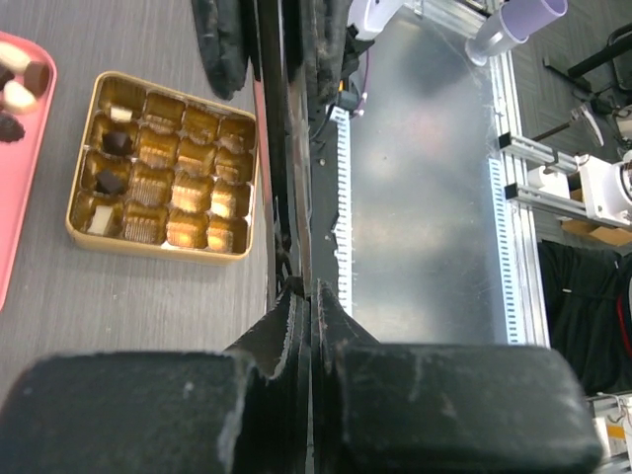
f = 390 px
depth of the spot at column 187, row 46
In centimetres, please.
The distance between the lens and the spot at column 187, row 46 is 51.4 cm.
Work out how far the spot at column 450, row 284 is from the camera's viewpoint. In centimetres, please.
The distance from the camera to the spot at column 450, row 284 is 65.2 cm.
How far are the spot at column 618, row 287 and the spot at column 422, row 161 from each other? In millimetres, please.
The spot at column 422, row 161 lies at a distance from the spot at column 618, row 287 of about 729 mm.
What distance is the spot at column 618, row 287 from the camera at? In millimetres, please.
Relative to the camera, the spot at column 618, row 287 sits at a depth of 1000 mm.
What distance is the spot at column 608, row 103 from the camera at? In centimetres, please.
The depth of the spot at column 608, row 103 is 316.6 cm.
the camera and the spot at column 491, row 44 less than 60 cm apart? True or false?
False
